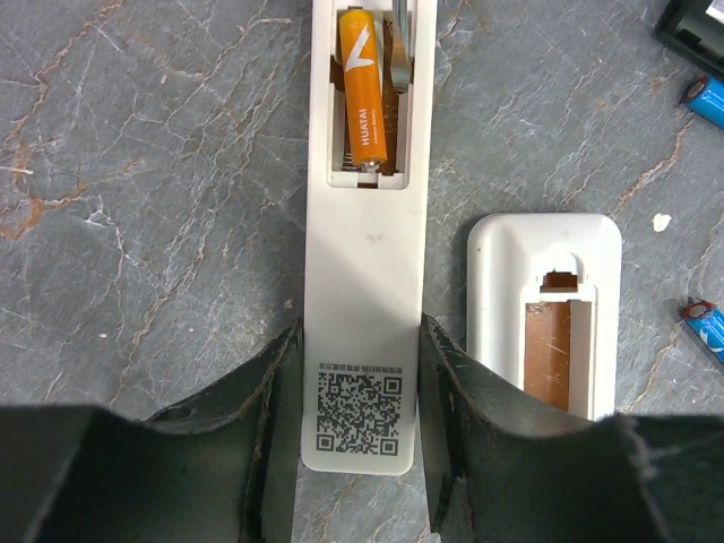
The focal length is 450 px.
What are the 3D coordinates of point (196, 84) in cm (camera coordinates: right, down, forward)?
(-5.6, -6.1, 14.2)

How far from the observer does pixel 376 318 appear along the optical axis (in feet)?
0.44

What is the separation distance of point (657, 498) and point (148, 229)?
0.15 meters

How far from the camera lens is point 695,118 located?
0.16 meters

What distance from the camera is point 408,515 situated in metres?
0.16

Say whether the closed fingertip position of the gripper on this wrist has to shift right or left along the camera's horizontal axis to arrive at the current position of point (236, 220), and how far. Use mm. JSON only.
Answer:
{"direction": "left", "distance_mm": 42}

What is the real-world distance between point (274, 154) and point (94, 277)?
0.07 m

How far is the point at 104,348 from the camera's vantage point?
0.15m

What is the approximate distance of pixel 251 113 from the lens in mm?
144

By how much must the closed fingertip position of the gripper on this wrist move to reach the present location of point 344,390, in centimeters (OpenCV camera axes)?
(-0.5, 1.7, -1.2)

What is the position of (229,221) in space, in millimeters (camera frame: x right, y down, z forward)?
(-47, -17, 147)

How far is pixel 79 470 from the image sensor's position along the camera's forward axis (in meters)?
0.03

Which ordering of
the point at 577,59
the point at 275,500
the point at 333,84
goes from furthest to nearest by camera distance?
the point at 577,59
the point at 333,84
the point at 275,500

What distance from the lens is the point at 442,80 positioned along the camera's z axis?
0.15 meters

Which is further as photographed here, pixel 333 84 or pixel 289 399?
pixel 333 84

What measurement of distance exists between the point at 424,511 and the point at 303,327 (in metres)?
0.09

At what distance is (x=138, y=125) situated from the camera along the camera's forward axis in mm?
142

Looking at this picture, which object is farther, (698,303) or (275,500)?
(698,303)

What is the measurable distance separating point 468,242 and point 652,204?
2.80 inches

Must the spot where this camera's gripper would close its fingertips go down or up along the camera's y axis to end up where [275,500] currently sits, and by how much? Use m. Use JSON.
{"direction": "down", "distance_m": 0.026}

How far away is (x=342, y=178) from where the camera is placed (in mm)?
130

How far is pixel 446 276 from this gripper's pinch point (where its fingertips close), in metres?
0.04

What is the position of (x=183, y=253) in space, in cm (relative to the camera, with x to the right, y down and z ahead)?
(-6.2, -0.6, 14.7)

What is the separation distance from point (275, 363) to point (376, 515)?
0.305 ft

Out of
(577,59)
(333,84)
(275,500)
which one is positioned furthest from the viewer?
(577,59)

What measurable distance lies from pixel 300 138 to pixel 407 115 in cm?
3.9
